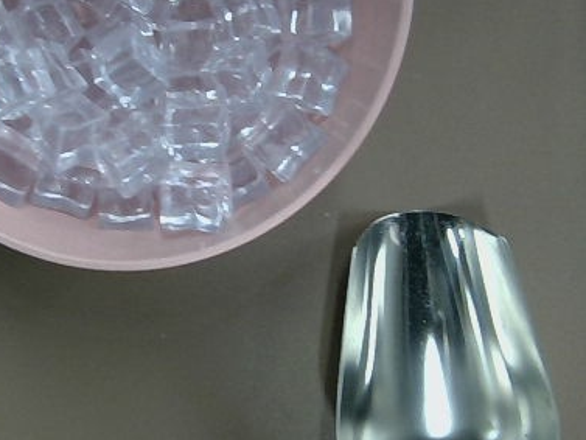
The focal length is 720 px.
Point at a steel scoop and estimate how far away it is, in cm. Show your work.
Pixel: (446, 422)
Edge pixels: (338, 402), (554, 402)
Size in the image = 554 − 338 = 216 px
Actual size ≈ 9.8 cm
Distance from the camera = focal length × actual size ÷ size in the image = 720 × 9.8 ÷ 216 = 32.7 cm
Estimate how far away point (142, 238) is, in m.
0.274
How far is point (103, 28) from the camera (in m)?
0.293
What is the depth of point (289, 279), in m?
0.351
